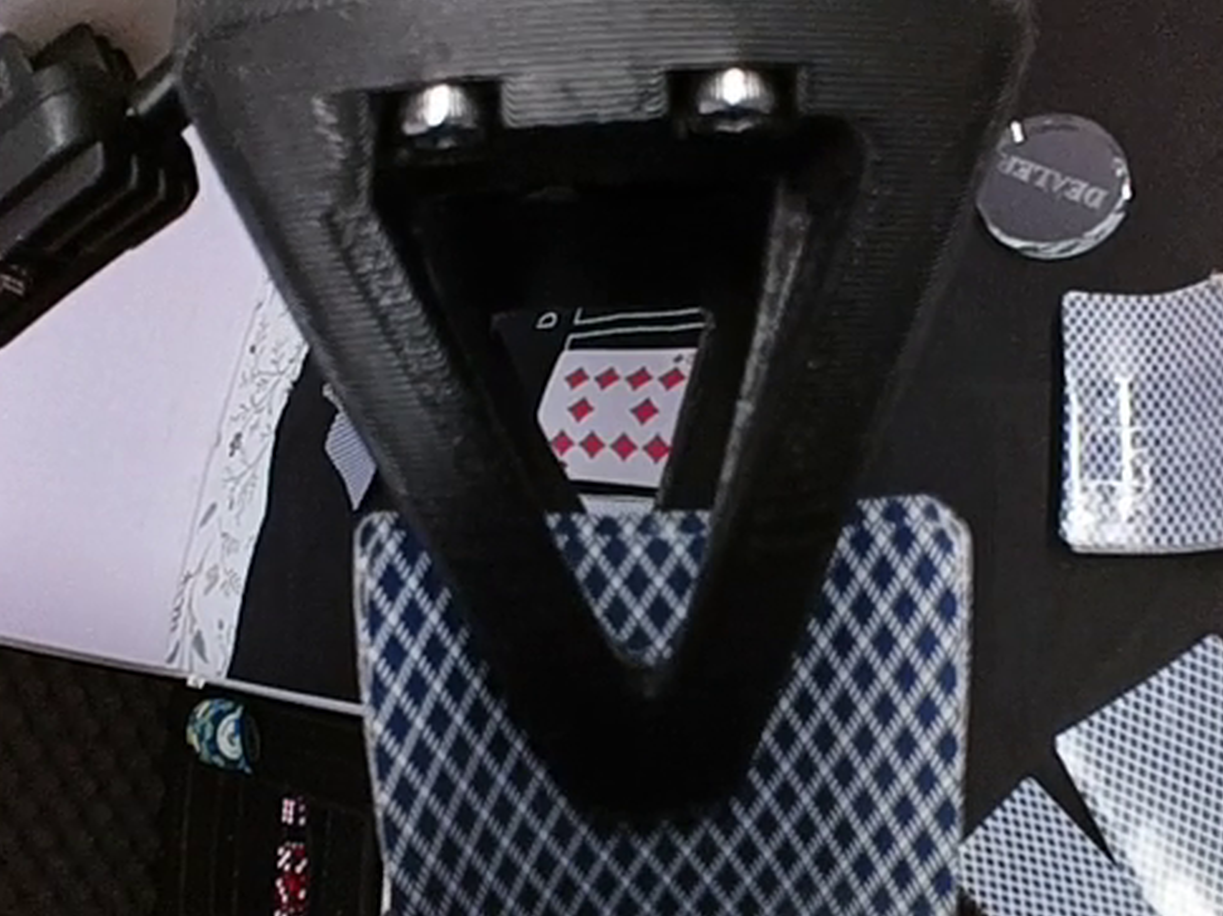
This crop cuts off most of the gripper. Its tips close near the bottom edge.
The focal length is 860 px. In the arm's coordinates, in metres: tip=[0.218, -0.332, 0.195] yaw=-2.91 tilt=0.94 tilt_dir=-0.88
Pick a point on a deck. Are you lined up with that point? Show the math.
Deck: pixel (1156, 422)
Spot straight below the gripper: (685, 901)
Offset right in the picture ~ 0.066 m
Offset up in the picture ~ 0.115 m
Picture right, in the arm's axes = (cos(yaw), sin(yaw)) = (cos(-2.91), sin(-2.91)) = (-0.973, -0.230)
Picture up, in the arm's axes = (-sin(yaw), cos(yaw)) = (0.230, -0.973)
Move = offset right * picture right + offset up * picture up = 0.066 * (-0.973, -0.230) + 0.115 * (0.230, -0.973) = (-0.038, -0.127) m
Target = tip + move = (0.218, -0.332) + (-0.038, -0.127) = (0.180, -0.459) m
Distance to move = sqrt((-0.038)**2 + (-0.127)**2) = 0.133 m
Lined up (within 0.02 m)? 0.133 >= 0.02, so no
